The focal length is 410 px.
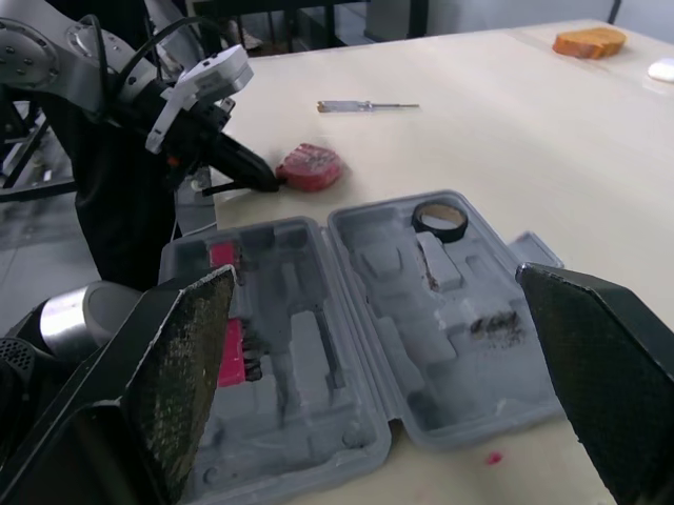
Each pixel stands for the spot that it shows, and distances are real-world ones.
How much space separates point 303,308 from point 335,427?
86mm

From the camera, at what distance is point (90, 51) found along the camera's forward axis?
31.7 cm

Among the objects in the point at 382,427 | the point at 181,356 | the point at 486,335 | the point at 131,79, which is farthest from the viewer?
the point at 131,79

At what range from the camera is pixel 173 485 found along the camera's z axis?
6.5 cm

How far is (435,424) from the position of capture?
219 mm

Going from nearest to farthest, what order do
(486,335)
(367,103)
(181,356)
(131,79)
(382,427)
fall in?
(181,356)
(382,427)
(486,335)
(131,79)
(367,103)

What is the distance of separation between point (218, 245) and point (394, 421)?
174 mm

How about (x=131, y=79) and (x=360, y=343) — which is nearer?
(x=360, y=343)

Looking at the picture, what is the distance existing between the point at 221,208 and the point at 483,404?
27.2 centimetres

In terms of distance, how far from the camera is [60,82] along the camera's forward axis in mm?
314

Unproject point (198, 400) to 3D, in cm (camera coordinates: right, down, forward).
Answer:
(-2.5, 2.7, 7.4)

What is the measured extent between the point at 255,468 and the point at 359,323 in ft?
0.335

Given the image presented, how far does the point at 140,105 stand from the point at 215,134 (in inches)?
2.54

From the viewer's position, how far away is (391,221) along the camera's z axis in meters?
0.344

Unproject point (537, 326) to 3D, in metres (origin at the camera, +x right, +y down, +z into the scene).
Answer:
(0.046, 0.017, 0.094)

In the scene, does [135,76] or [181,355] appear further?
[135,76]

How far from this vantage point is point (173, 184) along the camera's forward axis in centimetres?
37.7

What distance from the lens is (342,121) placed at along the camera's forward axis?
20.54 inches

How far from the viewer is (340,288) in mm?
283

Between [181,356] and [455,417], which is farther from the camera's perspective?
[455,417]

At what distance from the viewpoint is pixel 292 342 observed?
0.253 m

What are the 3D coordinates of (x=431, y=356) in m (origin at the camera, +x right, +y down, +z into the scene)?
(0.058, 0.064, 0.252)

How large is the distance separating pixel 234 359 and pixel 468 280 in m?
0.171
